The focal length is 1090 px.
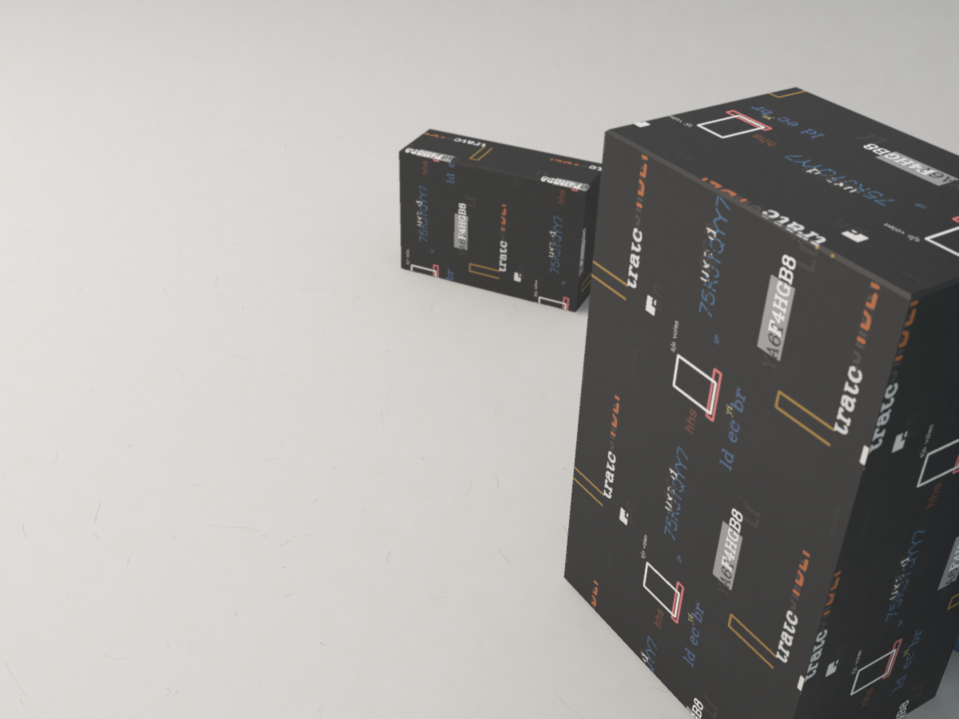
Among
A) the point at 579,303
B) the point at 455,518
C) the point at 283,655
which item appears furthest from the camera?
the point at 579,303

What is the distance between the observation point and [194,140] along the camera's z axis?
665 millimetres

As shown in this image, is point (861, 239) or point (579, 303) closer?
point (861, 239)

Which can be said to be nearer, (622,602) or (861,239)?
(861,239)

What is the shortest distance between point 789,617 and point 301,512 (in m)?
0.184

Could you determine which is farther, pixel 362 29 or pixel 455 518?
pixel 362 29

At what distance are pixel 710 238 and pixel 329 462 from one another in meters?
0.203

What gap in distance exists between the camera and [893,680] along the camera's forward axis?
0.301 metres

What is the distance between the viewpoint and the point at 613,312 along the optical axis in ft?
0.969

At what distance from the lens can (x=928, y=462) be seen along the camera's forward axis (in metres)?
0.247

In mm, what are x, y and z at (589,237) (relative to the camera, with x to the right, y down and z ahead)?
(50, -55, 494)

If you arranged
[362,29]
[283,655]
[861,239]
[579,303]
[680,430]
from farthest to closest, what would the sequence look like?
[362,29] → [579,303] → [283,655] → [680,430] → [861,239]

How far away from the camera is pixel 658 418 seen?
29.1 cm

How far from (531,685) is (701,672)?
51mm

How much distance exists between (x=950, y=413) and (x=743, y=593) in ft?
0.236

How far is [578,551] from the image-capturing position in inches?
13.74

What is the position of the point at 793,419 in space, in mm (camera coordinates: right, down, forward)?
(71, 13, 246)

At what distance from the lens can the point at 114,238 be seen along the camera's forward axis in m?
0.557

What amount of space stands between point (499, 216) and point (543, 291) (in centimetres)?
4.0

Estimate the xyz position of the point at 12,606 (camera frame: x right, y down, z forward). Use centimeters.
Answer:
(-14.8, 7.9, 34.7)

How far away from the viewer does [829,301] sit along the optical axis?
22.7cm

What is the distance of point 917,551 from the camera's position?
267 mm

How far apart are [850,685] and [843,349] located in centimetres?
10.8
